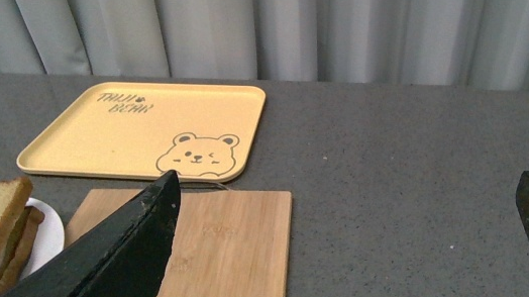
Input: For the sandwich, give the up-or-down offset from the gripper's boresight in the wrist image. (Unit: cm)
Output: Down 21.8 cm.
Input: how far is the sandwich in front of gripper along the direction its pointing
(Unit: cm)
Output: 17.9 cm.
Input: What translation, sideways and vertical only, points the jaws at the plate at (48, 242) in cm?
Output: Left 26.4 cm / down 25.9 cm.
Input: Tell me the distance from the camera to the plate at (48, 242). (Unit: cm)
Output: 39.5 cm.
